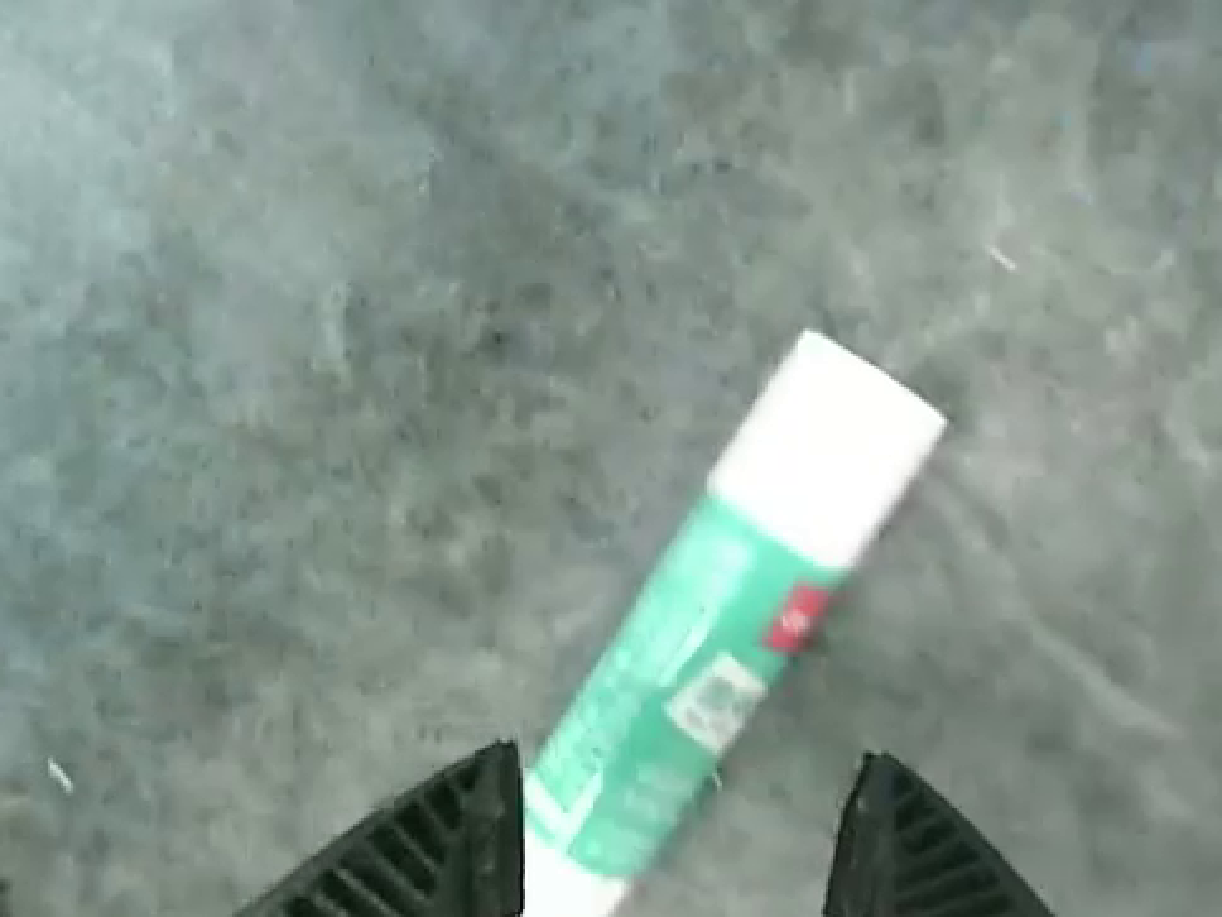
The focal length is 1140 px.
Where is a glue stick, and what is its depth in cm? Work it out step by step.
Location: (720, 647)
Opposite edges: (631, 608), (767, 696)
Size in pixels = √((767 - 631)² + (696 - 608)²) = 162 px
Actual size ≈ 2.0 cm
Depth = focal length × actual size / size in pixels = 1140 × 2.0 / 162 = 14.1 cm
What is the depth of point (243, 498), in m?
0.158
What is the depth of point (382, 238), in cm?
14.8
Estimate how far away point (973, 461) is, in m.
0.147
